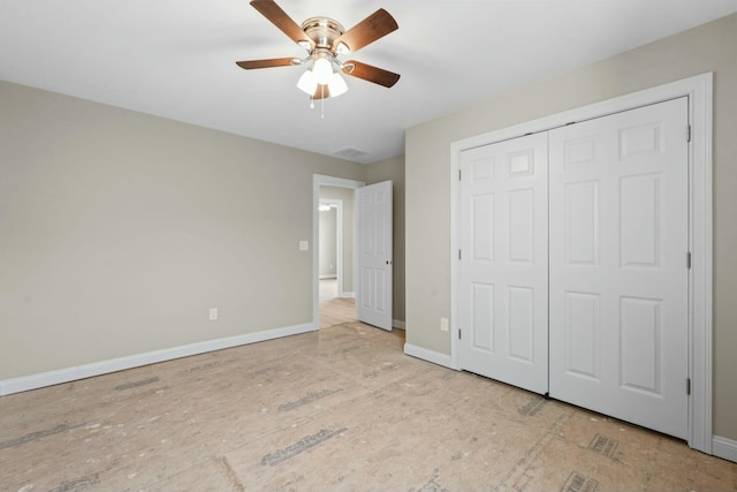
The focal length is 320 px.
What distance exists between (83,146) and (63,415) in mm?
2218

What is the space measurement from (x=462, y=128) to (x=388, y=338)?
2649 millimetres

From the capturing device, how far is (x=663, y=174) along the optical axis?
1990 millimetres

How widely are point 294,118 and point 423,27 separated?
1.76 m

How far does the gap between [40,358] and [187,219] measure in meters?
1.66

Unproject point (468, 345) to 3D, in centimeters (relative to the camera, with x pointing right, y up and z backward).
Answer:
(93, -93, -302)

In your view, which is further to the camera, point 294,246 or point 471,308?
point 294,246

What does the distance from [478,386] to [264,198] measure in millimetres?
3171

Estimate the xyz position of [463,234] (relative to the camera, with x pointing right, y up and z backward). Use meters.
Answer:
(0.90, 0.11, -3.05)

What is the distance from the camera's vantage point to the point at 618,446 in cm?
191

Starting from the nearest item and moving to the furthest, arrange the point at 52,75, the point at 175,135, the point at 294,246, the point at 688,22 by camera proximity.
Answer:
the point at 688,22 < the point at 52,75 < the point at 175,135 < the point at 294,246

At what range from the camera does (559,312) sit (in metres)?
2.46

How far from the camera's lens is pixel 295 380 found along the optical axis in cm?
284

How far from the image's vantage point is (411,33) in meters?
1.98

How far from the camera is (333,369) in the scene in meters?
3.11

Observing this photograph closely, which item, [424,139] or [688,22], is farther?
[424,139]

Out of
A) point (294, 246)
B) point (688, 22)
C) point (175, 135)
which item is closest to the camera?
point (688, 22)

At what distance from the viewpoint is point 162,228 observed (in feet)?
10.9

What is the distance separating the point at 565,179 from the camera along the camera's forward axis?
2.41 m

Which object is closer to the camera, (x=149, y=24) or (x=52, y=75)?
(x=149, y=24)

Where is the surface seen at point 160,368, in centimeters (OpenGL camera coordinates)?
(-202, -118, -312)

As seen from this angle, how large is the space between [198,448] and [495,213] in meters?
2.74

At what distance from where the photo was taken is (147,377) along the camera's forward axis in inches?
114
